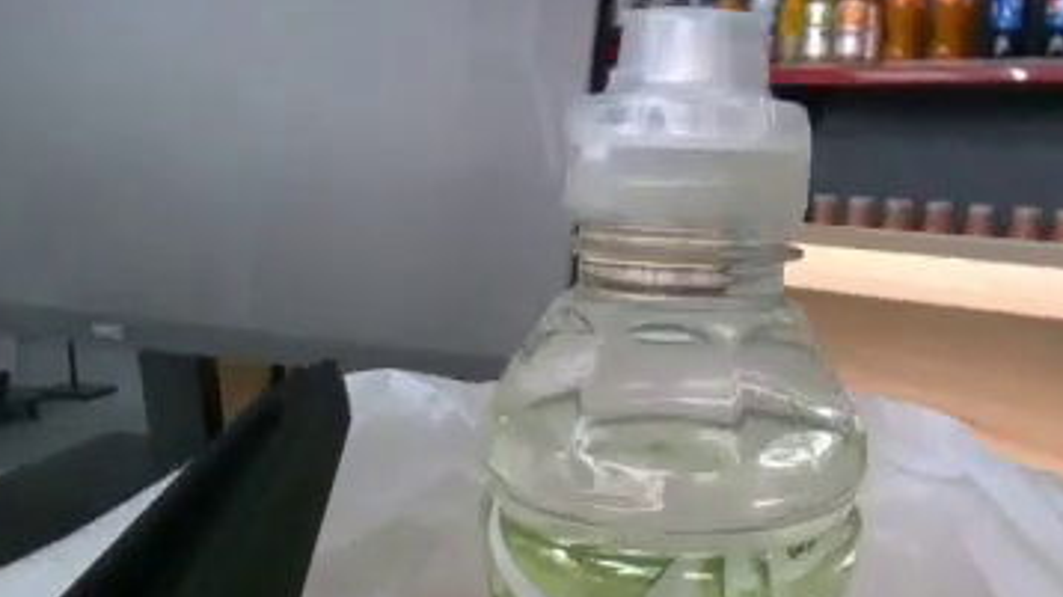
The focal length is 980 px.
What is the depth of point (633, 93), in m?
0.150
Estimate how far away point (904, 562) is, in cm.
27.8
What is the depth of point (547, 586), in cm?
15.7
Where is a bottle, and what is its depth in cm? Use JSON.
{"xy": [669, 527], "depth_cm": 14.8}
